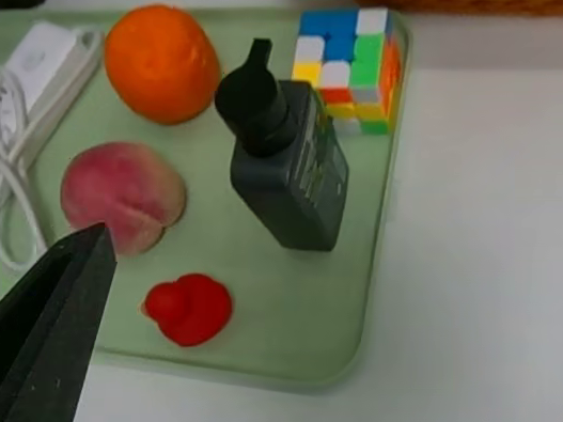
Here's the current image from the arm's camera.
[request] If I'm looking through this camera, how far away is point 83,48?
a. 30.9 centimeters
b. 17.4 centimeters
c. 9.8 centimeters
d. 54.8 centimeters
[reply] d
[request] What's the distance from my viewpoint to point 105,120?
a. 52.7 centimeters
b. 29.1 centimeters
c. 16.0 centimeters
d. 95.6 centimeters
[reply] a
[request] So how far away from us is point 454,247 in this picture?
a. 41.5 centimeters
b. 24.9 centimeters
[reply] a
